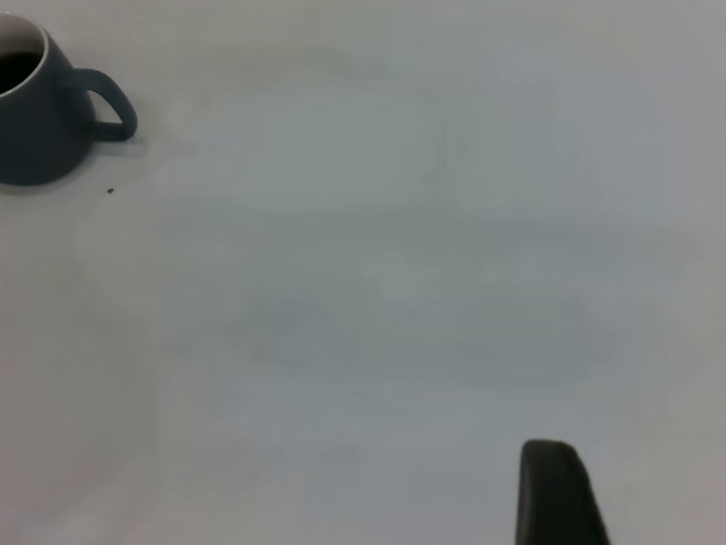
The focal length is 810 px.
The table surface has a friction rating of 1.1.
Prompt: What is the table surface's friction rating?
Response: The table surface's friction rating is 1.1.

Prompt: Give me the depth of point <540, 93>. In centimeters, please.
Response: 61.6

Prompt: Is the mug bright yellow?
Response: No, the mug is dark blue-grey on the outside.

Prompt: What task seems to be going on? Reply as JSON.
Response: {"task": "unclear, possibly approaching a mug on a table"}

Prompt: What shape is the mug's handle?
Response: The mug's handle is a rounded loop.

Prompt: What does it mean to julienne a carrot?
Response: Cut it into thin matchstick strips

